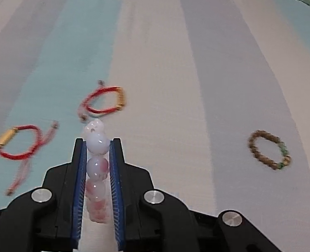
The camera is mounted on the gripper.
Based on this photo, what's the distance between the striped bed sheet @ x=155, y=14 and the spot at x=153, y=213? 53.2 cm
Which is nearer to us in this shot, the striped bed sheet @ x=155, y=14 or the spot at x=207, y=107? the spot at x=207, y=107
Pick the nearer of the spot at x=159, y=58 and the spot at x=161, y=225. the spot at x=161, y=225
